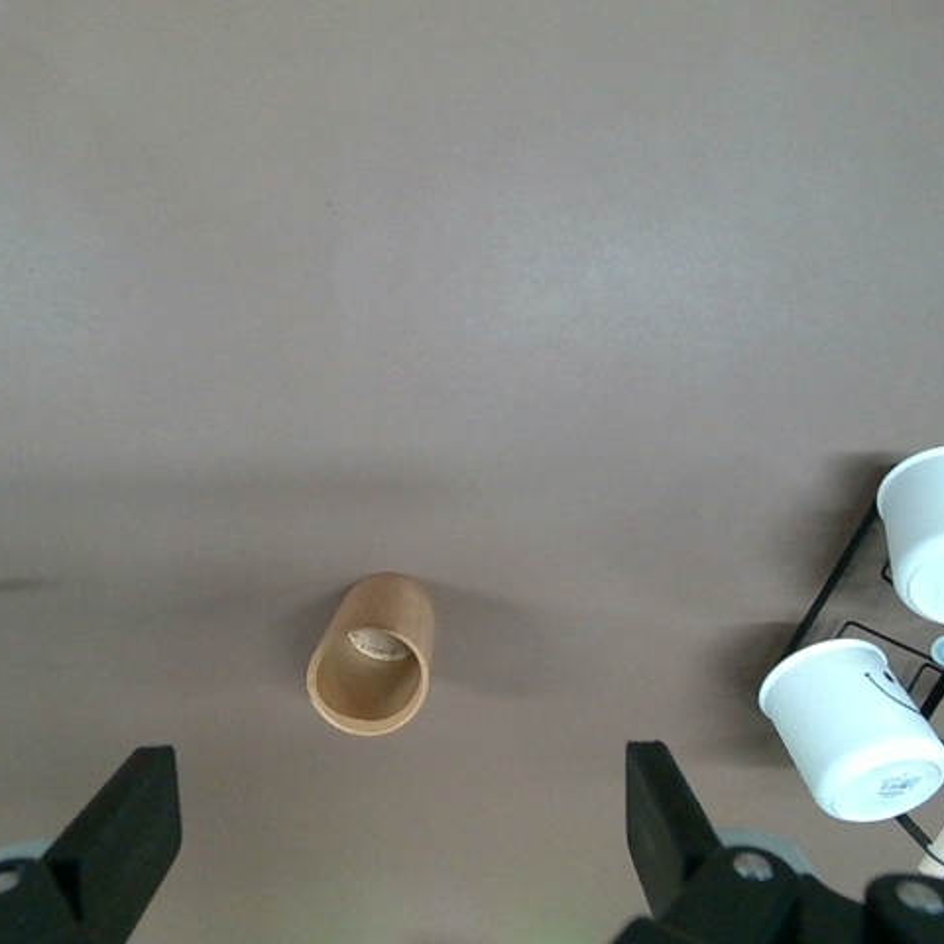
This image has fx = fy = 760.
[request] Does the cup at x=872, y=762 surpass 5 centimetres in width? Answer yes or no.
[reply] Yes.
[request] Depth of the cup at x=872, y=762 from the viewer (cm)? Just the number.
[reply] 46.6
